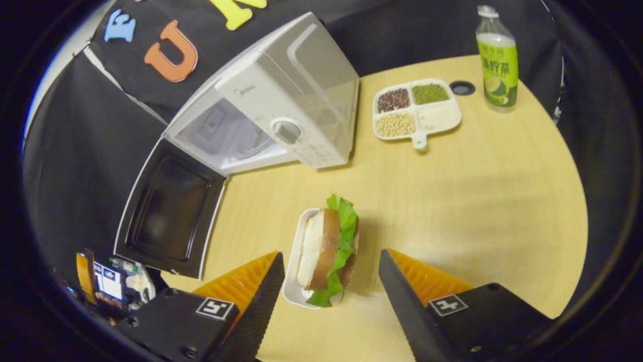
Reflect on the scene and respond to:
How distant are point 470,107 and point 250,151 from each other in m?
0.491

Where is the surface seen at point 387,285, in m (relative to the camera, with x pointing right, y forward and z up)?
(0.044, 0.117, -0.080)

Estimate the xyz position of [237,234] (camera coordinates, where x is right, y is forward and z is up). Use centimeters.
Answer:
(-19.1, 42.4, -13.9)

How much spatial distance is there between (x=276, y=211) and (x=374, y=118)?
276 mm

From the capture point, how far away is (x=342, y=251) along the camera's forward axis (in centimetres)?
15.7

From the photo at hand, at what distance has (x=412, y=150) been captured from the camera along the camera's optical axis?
0.973 ft

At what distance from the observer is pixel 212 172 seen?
526mm

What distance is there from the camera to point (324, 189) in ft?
1.172

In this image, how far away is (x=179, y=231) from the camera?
410mm

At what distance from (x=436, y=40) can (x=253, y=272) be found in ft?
2.206

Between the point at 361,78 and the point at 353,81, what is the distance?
0.339ft

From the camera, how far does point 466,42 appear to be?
335 mm

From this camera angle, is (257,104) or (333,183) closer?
(257,104)

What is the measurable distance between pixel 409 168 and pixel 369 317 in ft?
0.798

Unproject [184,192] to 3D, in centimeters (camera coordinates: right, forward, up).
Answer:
(-35.6, 44.8, -3.7)

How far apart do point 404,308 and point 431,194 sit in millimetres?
202

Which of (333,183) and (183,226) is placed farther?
(183,226)

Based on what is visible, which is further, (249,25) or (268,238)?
(249,25)

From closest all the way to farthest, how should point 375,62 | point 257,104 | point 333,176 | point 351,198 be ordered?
point 257,104
point 351,198
point 333,176
point 375,62

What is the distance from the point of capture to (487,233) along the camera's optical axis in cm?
17.7

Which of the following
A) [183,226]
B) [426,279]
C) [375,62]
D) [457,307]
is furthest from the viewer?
[375,62]

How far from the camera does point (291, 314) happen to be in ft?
0.830

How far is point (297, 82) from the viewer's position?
9.27 inches
